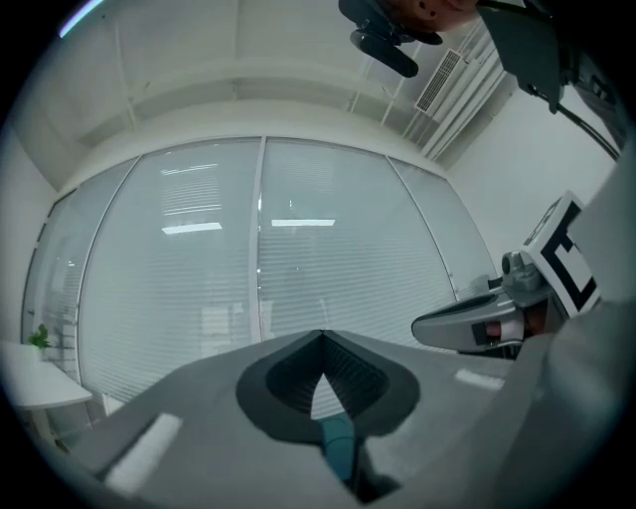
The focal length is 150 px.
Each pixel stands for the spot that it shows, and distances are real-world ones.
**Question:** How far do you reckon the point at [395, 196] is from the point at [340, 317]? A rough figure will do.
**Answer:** 0.86 m

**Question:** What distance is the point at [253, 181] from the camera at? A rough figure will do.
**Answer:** 0.70 m

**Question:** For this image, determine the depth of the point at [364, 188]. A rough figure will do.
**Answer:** 0.87 m

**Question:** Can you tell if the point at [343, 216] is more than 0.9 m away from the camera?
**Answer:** No

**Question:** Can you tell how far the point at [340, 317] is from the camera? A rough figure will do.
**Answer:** 0.53 m

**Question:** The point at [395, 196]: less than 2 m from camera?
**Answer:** Yes

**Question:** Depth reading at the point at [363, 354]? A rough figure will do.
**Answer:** 0.07 m

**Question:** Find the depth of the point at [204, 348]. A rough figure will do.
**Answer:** 0.37 m

